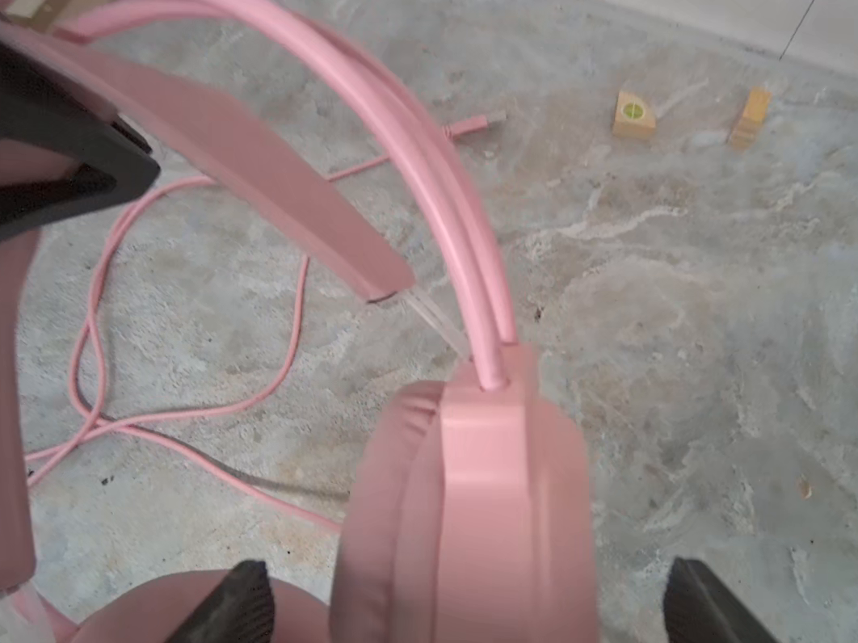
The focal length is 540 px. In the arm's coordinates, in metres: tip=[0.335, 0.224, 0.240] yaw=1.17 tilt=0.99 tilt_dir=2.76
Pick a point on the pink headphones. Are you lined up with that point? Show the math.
Pink headphones: pixel (456, 629)
Spot straight below the gripper: (457, 592)
Error right in the image ≈ 0.000 m
Error up in the image ≈ -0.005 m
Image right, in the arm's axes = (cos(yaw), sin(yaw)) = (cos(1.17), sin(1.17)) = (0.390, 0.921)
Image up, in the arm's axes = (-sin(yaw), cos(yaw)) = (-0.921, 0.390)
Move = error right × image right + error up × image up = 0.000 × (0.390, 0.921) + (-0.005) × (-0.921, 0.390) = (0.005, -0.002) m
Goal = tip + move = (0.335, 0.224) + (0.005, -0.002) = (0.340, 0.222) m
Length of the move = √(0.005² + (-0.002)²) = 0.005 m
Lined up (within 0.02 m)? 0.005 < 0.02, so yes
